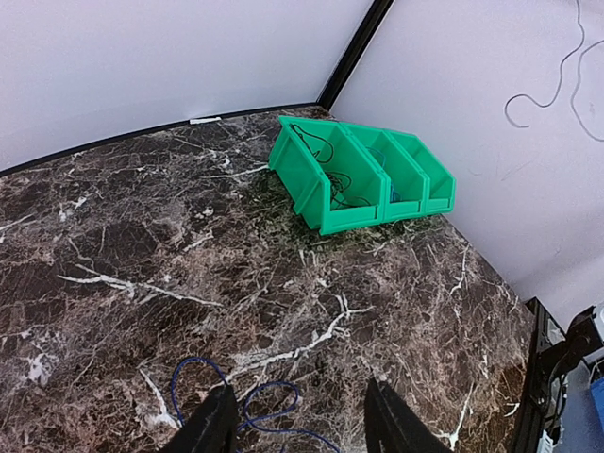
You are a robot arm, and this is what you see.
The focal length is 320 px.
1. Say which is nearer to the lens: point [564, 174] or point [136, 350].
Point [136, 350]
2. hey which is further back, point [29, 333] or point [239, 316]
Point [239, 316]
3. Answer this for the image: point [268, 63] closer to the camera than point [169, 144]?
Nope
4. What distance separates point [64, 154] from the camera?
34 cm
